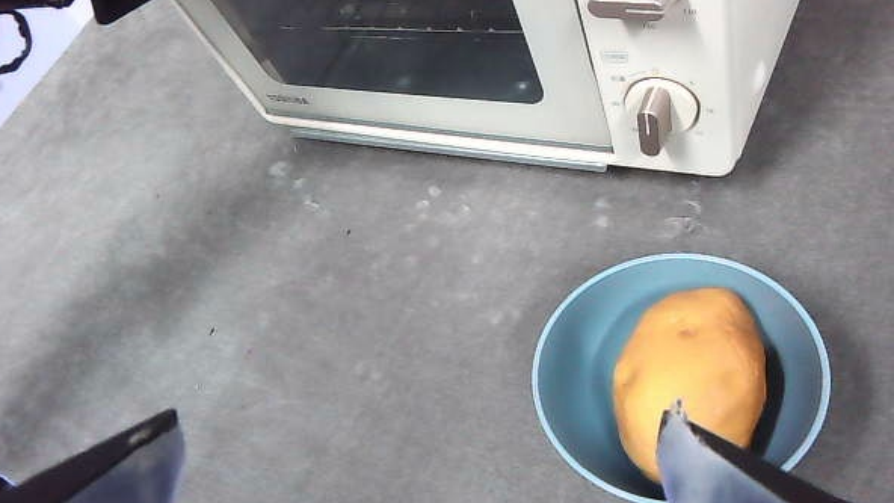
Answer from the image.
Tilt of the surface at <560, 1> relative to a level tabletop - 88°
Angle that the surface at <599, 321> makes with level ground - 68°
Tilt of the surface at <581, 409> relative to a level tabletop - 62°
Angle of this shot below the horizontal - 49°
